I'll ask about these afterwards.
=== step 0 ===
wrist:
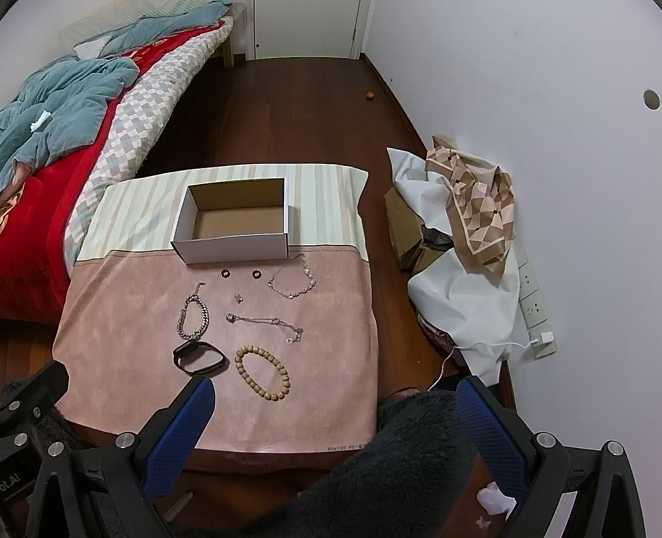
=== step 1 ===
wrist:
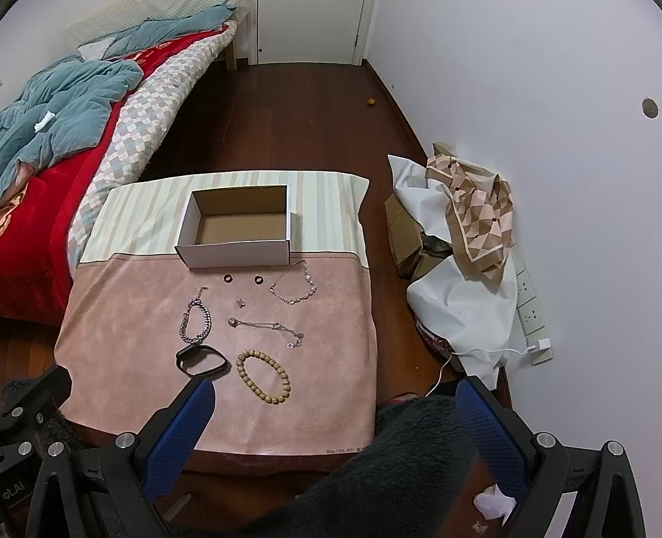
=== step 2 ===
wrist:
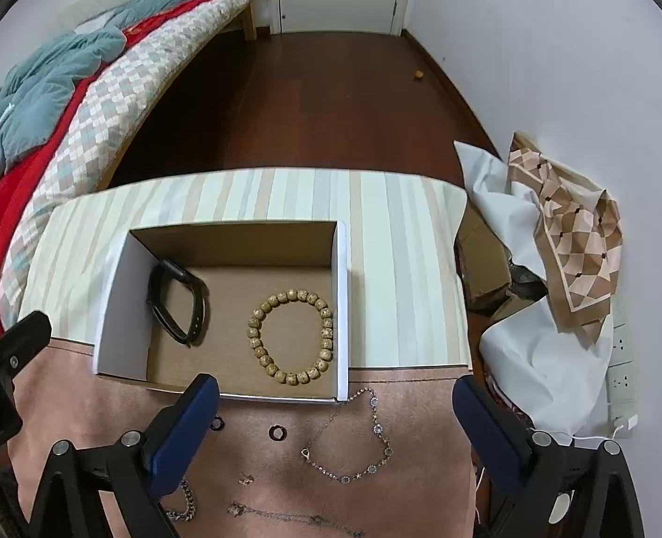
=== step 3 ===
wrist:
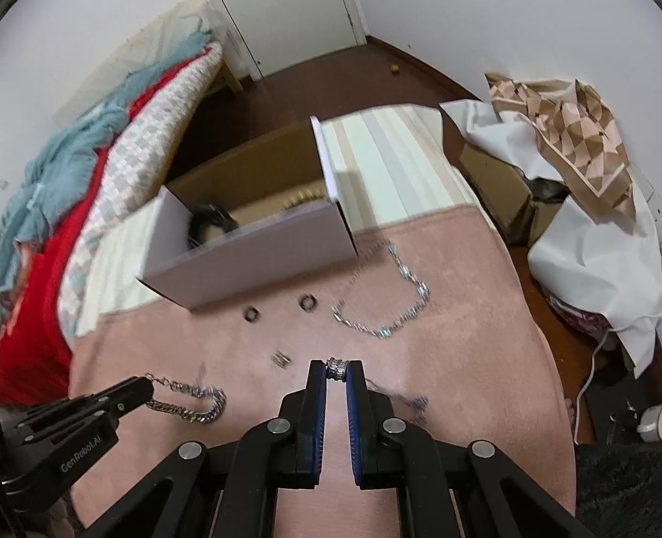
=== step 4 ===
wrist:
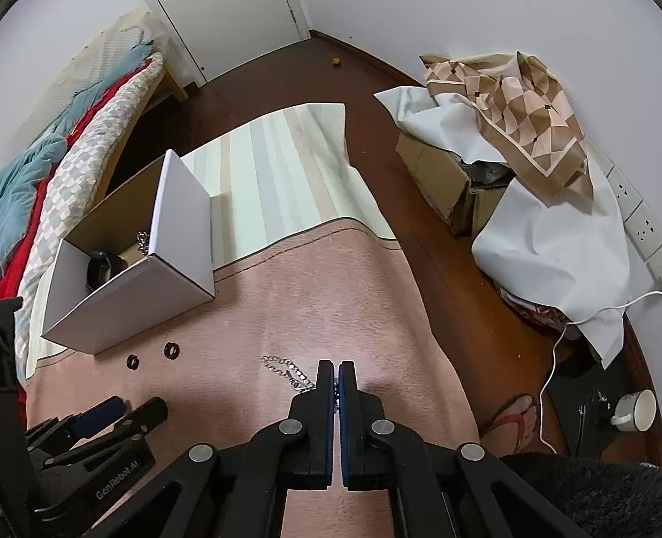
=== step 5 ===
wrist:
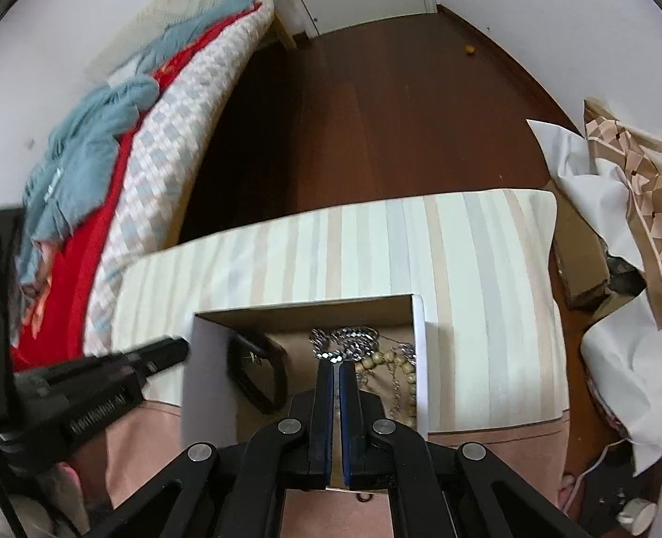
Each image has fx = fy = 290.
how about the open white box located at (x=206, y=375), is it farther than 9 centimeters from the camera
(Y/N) Y
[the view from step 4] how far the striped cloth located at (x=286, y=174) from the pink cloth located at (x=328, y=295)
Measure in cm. Best guess: 13.0 centimeters.
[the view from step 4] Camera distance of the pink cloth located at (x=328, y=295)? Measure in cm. Approximately 18.7 centimeters.
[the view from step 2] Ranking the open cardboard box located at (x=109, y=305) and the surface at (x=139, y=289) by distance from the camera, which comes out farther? That would be the surface at (x=139, y=289).
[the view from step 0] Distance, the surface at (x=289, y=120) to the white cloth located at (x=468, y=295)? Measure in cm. Just about 125.0 centimeters.
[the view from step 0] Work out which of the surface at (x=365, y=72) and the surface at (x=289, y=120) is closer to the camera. Pretty sure it's the surface at (x=289, y=120).
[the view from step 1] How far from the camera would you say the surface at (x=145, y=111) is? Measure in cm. It's roughly 68.9 centimeters from the lens.
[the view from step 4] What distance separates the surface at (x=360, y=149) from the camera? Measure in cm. Somewhere near 90.7 centimeters.
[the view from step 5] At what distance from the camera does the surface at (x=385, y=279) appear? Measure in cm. Roughly 24.9 centimeters from the viewpoint.
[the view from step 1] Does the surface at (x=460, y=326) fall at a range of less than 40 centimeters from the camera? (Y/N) N
